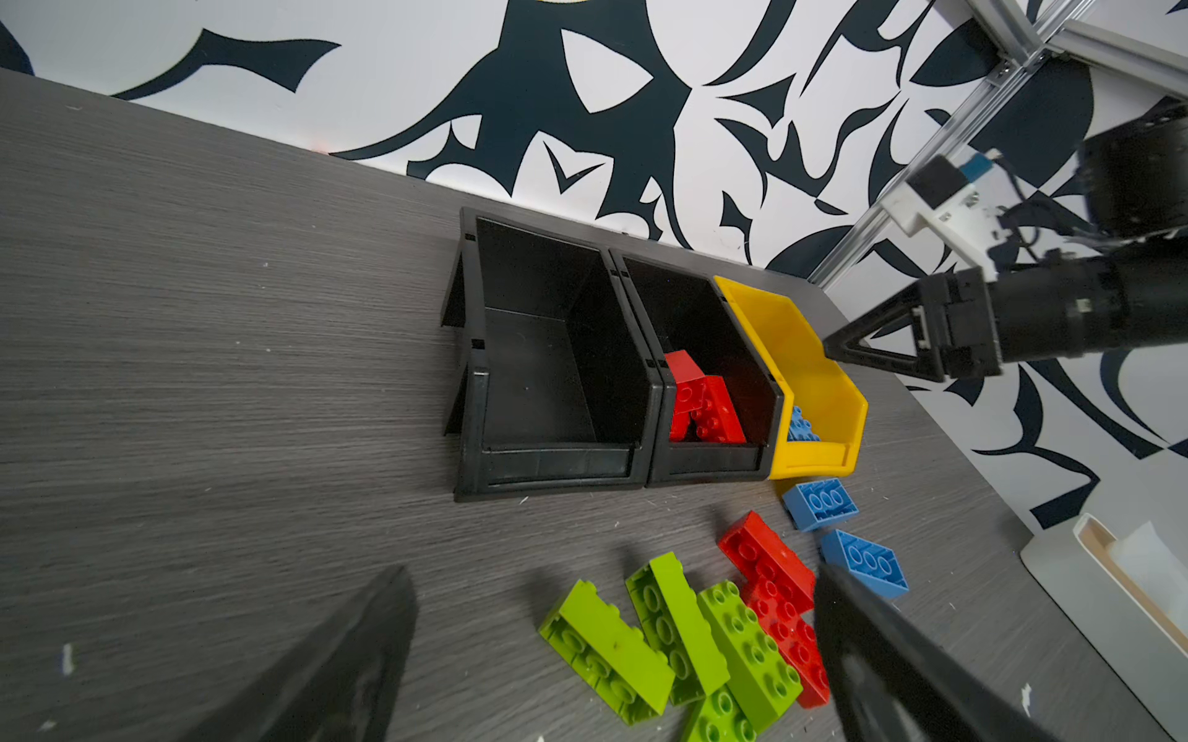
The horizontal direction the blue studded rectangular plastic brick at pixel (818, 503) must move in the image to reach the black bin at pixel (554, 413) is left.
To reach the black bin at pixel (554, 413), the bright yellow plastic bin at pixel (814, 382) would have to move horizontally in the image, toward the left.
In image terms, the vertical direction the bright yellow plastic bin at pixel (814, 382) must move to reach the blue studded rectangular plastic brick at pixel (818, 503) is down.
